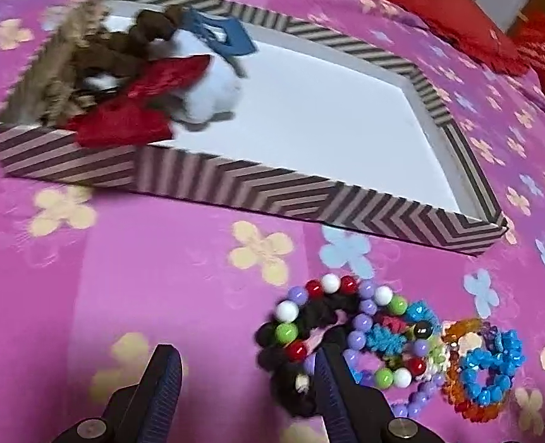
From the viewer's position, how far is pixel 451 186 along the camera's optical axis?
309mm

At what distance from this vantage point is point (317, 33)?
35.1 cm

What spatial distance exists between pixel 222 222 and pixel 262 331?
0.214ft

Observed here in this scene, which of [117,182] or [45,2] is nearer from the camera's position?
[117,182]

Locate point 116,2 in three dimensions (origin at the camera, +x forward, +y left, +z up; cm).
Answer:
(30.0, 14.1, 20.8)

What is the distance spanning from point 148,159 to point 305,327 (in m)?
0.107

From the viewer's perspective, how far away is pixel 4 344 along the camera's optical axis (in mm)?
129

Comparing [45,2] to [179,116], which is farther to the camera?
[45,2]

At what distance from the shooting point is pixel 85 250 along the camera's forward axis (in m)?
0.170

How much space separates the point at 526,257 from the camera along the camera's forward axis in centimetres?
30.1

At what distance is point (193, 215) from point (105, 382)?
9.8 cm

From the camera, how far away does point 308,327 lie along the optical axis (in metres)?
0.170

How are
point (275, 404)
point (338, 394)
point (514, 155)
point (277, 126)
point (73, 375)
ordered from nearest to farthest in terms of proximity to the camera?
point (338, 394) < point (73, 375) < point (275, 404) < point (277, 126) < point (514, 155)

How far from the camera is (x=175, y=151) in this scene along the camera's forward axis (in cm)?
17.5

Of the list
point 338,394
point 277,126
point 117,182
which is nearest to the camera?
point 338,394

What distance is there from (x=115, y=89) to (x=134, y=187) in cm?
5.9

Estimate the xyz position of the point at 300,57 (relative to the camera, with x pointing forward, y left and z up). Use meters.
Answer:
(0.357, -0.028, 0.160)

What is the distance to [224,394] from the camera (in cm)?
15.2

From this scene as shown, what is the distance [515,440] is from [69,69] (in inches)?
13.95

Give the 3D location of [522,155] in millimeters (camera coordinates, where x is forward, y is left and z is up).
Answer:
(449, -342, 96)

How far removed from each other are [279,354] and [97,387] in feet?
0.258

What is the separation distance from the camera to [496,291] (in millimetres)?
255

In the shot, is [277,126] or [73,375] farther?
[277,126]
